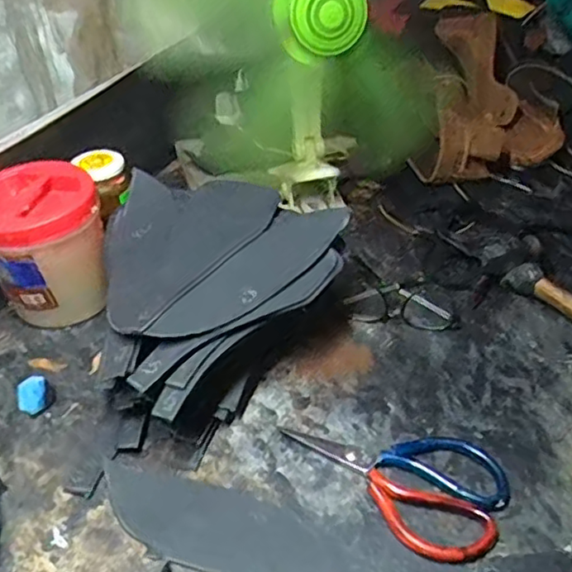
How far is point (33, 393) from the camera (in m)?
0.56
